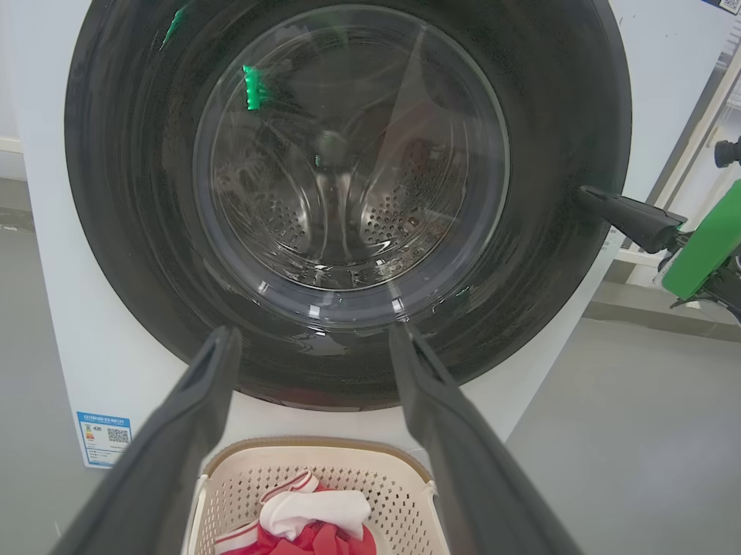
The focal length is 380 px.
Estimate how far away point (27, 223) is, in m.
1.076
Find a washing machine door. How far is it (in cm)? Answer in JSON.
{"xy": [551, 115], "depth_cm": 30.1}
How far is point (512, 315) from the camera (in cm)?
38.7
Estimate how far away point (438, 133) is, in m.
0.348
